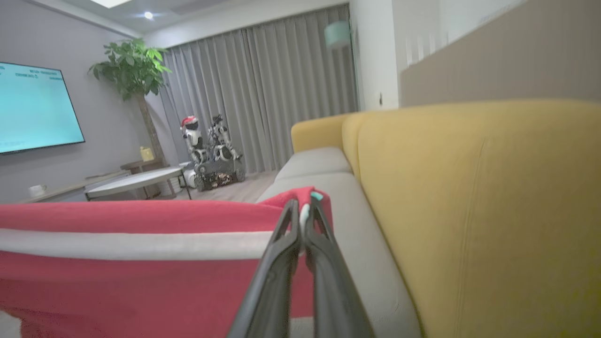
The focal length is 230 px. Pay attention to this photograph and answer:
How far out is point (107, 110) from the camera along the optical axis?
263.3 centimetres

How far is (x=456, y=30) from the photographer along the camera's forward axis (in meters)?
1.205

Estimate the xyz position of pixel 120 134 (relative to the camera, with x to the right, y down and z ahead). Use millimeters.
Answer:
(-2195, -644, 2772)

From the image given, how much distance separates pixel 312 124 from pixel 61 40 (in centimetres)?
272.0

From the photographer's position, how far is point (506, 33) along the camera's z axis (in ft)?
1.831

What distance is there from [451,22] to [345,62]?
218.2 centimetres

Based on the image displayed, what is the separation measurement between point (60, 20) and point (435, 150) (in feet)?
11.903

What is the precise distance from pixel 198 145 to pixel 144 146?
692 millimetres

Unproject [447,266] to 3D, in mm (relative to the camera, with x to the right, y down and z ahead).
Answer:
(232, 125, 361)

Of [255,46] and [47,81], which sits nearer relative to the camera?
[47,81]

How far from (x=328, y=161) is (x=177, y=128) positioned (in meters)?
2.918

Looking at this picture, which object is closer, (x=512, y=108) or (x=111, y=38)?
(x=512, y=108)

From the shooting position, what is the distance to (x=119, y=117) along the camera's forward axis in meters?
2.785

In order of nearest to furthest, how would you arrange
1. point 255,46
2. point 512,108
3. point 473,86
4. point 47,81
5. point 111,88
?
point 512,108 < point 473,86 < point 47,81 < point 111,88 < point 255,46

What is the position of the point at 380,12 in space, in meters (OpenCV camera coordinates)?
(0.569, -1.249, 1.620)

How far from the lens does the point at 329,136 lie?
103.79 inches

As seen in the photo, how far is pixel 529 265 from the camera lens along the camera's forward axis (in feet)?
0.981

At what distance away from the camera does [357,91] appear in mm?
3246

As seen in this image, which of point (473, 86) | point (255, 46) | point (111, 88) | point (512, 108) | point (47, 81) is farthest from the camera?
point (255, 46)

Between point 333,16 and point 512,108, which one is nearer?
point 512,108

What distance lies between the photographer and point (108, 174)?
7.710 ft

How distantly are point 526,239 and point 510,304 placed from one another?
0.356ft

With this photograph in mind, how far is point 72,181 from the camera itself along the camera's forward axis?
215.3cm
